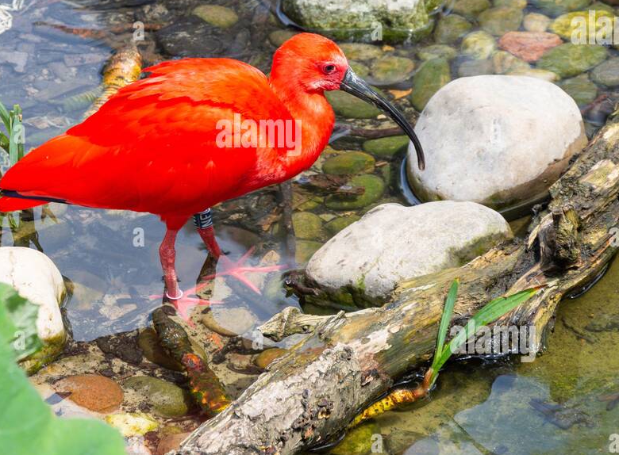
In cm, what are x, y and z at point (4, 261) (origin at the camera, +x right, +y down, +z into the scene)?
(-119, 13, 366)

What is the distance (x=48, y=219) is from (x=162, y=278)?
0.66 meters

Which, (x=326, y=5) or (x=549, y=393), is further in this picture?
(x=326, y=5)

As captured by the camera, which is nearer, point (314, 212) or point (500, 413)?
point (500, 413)

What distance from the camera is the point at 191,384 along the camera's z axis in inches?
139

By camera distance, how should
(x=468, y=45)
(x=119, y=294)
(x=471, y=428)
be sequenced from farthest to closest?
(x=468, y=45)
(x=119, y=294)
(x=471, y=428)

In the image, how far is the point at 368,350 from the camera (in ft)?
11.0

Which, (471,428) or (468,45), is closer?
(471,428)

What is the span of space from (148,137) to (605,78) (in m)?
2.58

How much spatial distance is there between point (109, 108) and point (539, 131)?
1888mm

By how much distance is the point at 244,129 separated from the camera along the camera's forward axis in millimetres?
3694

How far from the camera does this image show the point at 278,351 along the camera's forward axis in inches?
150

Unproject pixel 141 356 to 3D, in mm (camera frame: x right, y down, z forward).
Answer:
(-669, 513, 3793)

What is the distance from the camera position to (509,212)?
4.31 meters

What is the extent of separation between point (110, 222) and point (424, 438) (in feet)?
6.12

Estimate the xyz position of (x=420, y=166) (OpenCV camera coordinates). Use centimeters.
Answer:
(50, -28, 436)

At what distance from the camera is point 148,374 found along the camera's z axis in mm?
3693

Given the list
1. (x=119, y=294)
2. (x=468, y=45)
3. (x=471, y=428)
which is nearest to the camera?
(x=471, y=428)

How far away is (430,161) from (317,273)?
2.68 ft

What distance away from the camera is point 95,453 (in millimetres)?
662

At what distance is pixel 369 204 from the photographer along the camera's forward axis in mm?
4433

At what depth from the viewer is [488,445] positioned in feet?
10.8

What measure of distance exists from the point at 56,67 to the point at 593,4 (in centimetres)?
307
